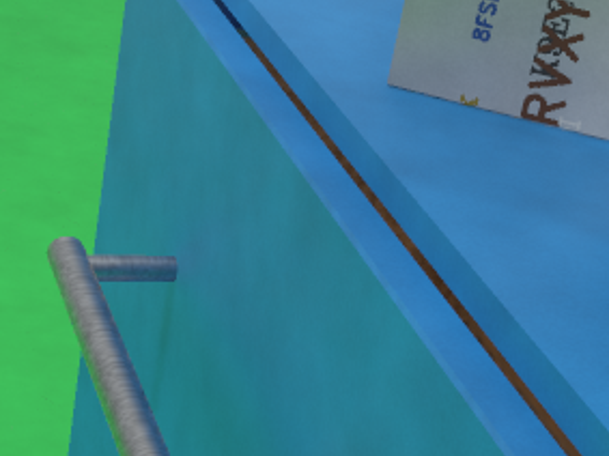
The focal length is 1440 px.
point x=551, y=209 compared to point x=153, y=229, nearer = point x=551, y=209
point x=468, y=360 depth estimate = 275 millimeters
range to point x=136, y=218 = 489 millimeters
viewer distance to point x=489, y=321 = 280 millimeters
